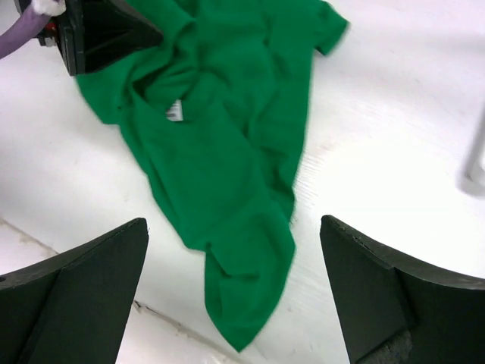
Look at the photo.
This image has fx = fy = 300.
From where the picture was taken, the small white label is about 359 mm away.
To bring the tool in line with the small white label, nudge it left.
